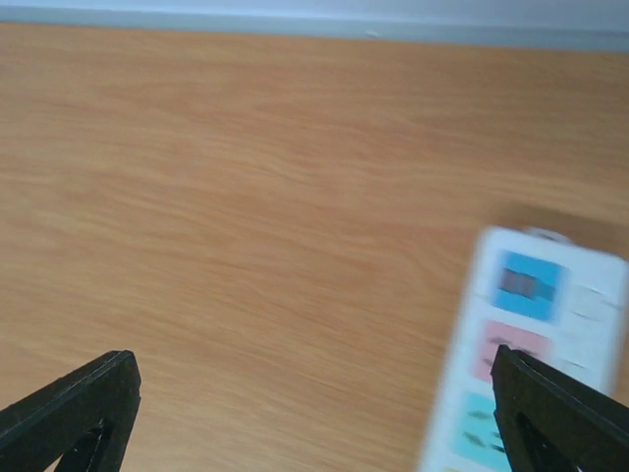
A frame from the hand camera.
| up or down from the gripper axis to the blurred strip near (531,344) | down |
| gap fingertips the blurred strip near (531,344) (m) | 0.17 |
